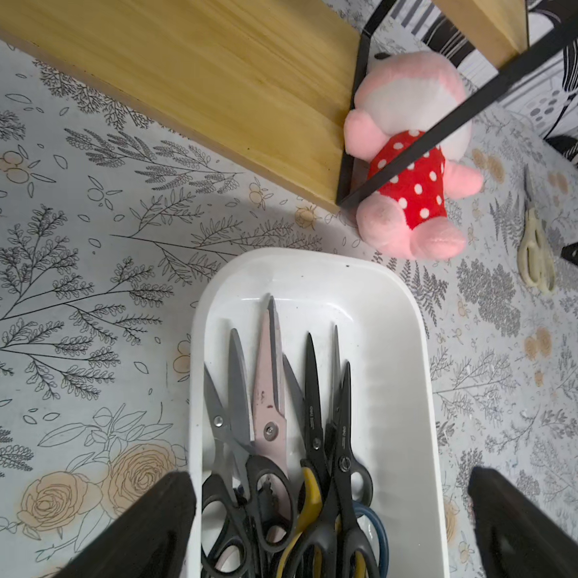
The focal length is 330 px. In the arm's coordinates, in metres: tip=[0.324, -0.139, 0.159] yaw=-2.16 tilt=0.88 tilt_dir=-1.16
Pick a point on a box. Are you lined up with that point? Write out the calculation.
Box: pixel (419, 327)
Spot straight below the gripper: (202, 428)
Error right in the picture ~ 0.137 m
Error up in the picture ~ 0.064 m
Picture right, in the arm's axes = (cos(yaw), sin(yaw)) = (cos(-2.16), sin(-2.16)) = (-0.556, -0.831)
Picture up, in the arm's axes = (-sin(yaw), cos(yaw)) = (0.831, -0.556)
Move = error right * picture right + error up * picture up = 0.137 * (-0.556, -0.831) + 0.064 * (0.831, -0.556) = (-0.023, -0.149) m
Target = tip + move = (0.324, -0.139) + (-0.023, -0.149) = (0.301, -0.288) m
Distance to move = sqrt((-0.023)**2 + (-0.149)**2) = 0.151 m
Lined up (within 0.02 m)? 0.151 >= 0.02, so no
